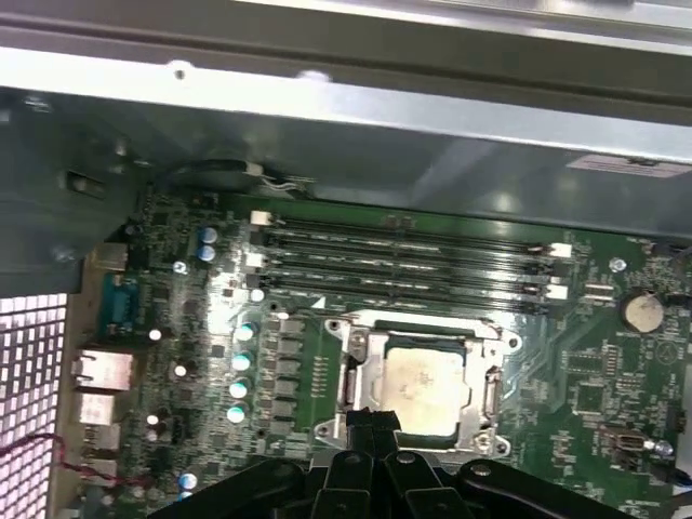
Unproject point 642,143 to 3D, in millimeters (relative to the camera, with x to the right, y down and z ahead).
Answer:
(53, -22, 76)

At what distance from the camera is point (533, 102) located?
75 millimetres

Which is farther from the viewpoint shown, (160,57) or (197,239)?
(197,239)

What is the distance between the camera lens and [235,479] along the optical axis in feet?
0.334

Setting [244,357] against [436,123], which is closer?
[436,123]

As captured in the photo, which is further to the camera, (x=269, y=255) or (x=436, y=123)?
(x=269, y=255)

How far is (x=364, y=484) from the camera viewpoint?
10.0 centimetres

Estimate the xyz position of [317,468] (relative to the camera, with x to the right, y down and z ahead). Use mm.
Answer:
(-7, 53, 112)

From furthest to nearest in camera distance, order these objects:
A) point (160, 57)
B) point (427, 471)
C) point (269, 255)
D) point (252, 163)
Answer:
point (269, 255)
point (252, 163)
point (427, 471)
point (160, 57)

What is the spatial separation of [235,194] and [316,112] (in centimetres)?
16.0

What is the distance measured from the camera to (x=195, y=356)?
0.733 ft

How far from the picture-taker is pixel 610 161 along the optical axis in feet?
0.379

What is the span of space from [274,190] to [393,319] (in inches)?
3.56

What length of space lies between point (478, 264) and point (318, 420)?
0.118m

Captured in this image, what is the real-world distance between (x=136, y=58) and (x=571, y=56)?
7.6 cm

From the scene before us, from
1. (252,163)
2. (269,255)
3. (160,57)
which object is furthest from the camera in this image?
(269,255)

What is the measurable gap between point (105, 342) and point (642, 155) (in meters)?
0.223

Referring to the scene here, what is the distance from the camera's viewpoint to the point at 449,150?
0.416 ft

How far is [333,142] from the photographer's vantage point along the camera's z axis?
13.6 centimetres

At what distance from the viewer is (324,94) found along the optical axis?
7.4 cm

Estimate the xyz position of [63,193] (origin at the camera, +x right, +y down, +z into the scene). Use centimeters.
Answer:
(-8.9, -2.3, 13.3)

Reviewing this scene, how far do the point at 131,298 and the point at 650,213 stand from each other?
246 millimetres

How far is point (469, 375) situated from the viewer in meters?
0.220
